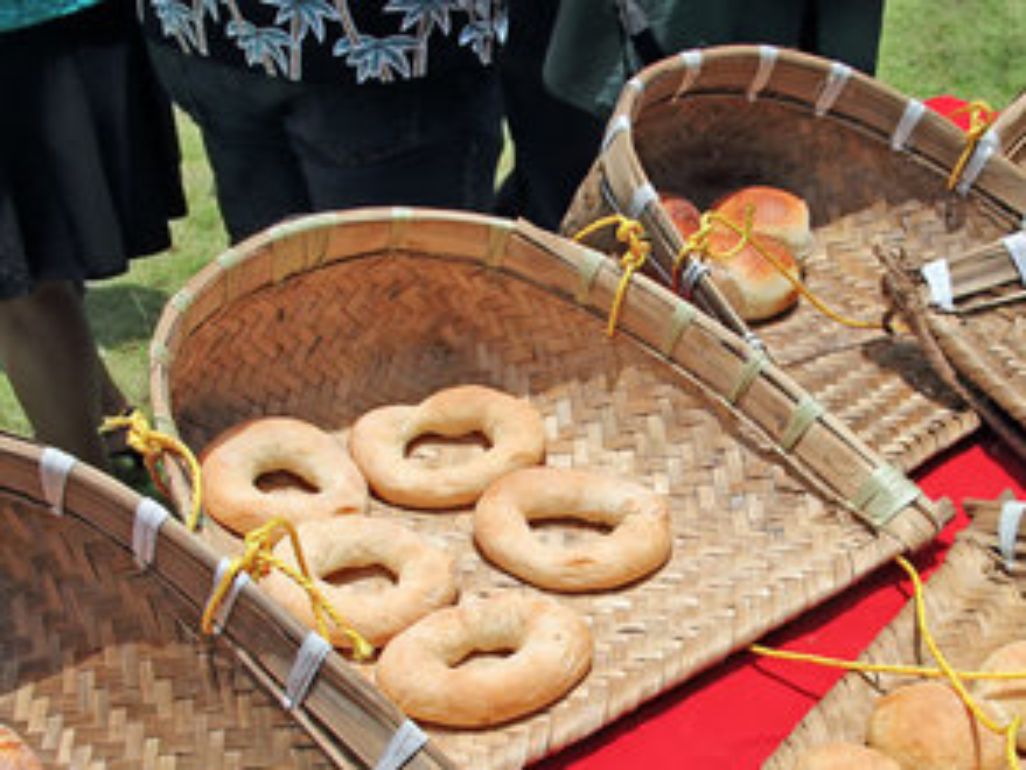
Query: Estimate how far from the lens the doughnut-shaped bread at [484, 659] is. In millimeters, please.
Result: It's 1249 millimeters away.
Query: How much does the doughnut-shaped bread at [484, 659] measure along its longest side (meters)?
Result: 0.123 meters.
